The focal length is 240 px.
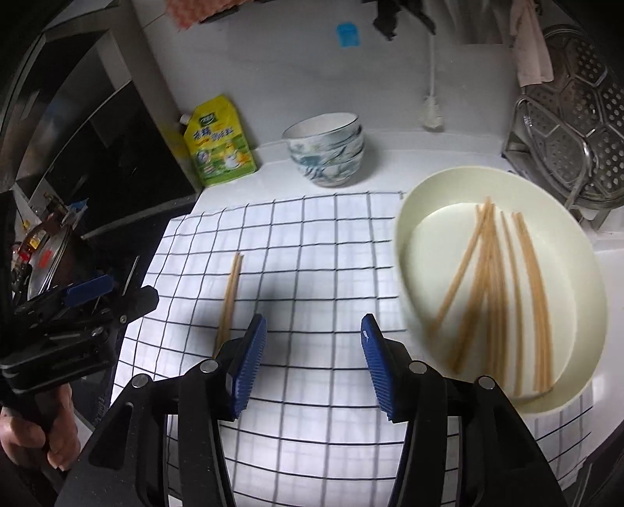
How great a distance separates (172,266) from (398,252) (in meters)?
0.340

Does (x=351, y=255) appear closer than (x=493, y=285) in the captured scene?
No

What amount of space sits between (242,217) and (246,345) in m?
0.308

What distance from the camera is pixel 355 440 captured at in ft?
0.597

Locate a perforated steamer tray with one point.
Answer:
(576,104)

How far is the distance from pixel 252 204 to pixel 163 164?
0.744 feet

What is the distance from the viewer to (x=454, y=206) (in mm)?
278

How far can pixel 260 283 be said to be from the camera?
30.2 centimetres

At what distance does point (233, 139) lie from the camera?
1.330 feet

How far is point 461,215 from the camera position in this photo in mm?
269

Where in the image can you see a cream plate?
(577, 296)

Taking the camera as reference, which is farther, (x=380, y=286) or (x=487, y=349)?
(x=380, y=286)

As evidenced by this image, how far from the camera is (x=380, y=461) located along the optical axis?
16.4 cm

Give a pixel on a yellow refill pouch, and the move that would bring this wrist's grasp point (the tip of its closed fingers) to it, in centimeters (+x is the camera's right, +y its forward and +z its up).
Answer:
[218, 144], offset (-19.0, 28.3, 28.0)

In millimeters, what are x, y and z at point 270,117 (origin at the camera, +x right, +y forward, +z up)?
(-82, 391, 284)

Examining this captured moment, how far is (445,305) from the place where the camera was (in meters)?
0.216

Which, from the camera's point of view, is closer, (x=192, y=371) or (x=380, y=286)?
(x=192, y=371)

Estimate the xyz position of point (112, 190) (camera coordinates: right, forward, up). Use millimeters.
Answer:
(-499, 420, 187)

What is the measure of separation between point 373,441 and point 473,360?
0.122 m

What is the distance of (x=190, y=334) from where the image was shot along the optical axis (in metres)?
0.279
